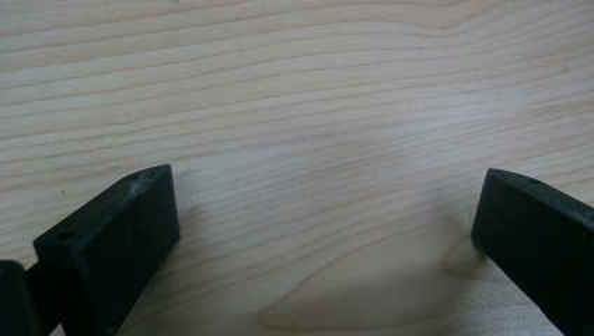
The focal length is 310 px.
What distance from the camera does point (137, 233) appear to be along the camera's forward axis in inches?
2.74

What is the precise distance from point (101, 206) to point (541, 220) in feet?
0.30

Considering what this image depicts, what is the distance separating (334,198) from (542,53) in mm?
113

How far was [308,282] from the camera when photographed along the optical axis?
0.09 metres

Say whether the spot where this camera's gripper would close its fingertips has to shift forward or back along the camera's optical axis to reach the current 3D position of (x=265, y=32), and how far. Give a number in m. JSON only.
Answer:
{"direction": "forward", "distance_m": 0.020}

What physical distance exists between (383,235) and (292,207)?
0.099 ft

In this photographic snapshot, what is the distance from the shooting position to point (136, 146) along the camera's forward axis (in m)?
0.11

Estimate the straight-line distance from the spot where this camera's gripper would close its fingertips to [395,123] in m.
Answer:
0.04

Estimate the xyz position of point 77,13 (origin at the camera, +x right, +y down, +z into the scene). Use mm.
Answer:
(-100, -71, 138)

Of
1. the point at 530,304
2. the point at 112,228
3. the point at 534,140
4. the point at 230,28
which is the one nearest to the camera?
the point at 112,228

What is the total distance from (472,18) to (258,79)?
0.336 ft

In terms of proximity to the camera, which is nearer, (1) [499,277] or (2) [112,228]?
(2) [112,228]

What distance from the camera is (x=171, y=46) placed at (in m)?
0.13

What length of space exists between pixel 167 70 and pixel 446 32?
0.398 feet

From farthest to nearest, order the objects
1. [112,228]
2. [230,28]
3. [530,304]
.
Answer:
1. [230,28]
2. [530,304]
3. [112,228]

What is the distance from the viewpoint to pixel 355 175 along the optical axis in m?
0.10

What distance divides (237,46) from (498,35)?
115mm

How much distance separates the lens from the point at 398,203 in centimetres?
10.1

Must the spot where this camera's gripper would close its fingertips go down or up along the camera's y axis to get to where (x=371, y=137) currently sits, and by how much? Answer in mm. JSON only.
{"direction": "up", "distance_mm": 19}

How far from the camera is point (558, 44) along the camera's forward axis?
0.13 meters

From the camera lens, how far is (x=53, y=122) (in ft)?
0.37

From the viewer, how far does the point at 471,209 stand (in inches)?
3.93

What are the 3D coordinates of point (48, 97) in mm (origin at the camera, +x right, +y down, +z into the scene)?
(-98, -28, 118)

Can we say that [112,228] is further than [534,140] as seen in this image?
No

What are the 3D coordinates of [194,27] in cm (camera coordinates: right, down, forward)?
(-4.6, -6.3, 13.4)

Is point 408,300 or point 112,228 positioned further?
point 408,300

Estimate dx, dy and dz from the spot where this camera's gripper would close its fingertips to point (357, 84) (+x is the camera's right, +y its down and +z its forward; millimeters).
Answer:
(15, -41, 8)
